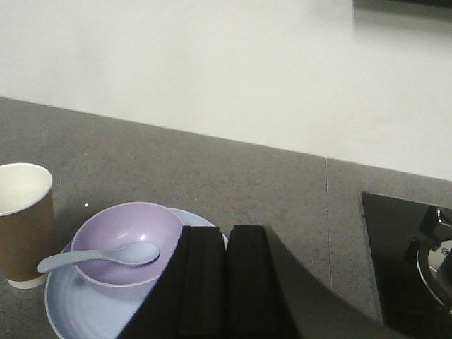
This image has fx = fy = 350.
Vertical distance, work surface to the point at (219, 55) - 0.175 m
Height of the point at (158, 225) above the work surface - 0.039 m
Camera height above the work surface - 0.381 m
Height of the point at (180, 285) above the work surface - 0.308 m
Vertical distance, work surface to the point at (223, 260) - 0.304 m
